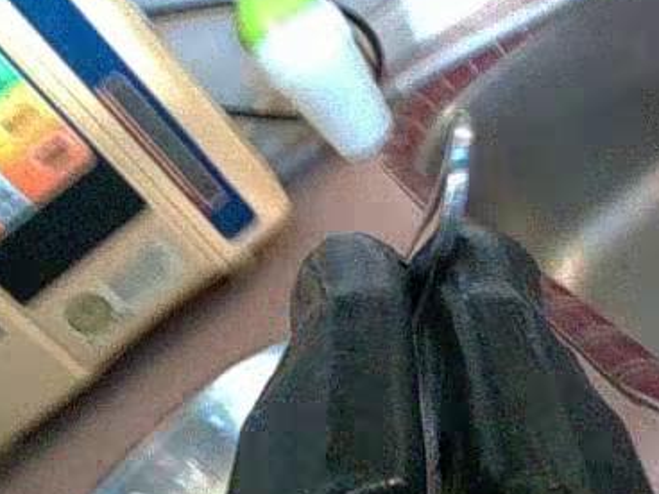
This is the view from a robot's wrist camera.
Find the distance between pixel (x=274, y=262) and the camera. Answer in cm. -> around 35.7 centimeters
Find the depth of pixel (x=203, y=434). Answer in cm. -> around 21.3 centimeters
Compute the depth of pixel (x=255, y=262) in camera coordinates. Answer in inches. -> around 14.6 inches
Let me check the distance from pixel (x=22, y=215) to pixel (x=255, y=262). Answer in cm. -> around 11.4 centimeters
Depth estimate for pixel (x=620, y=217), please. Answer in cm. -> around 42.4 centimeters
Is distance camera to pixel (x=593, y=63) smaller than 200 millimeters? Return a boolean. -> false
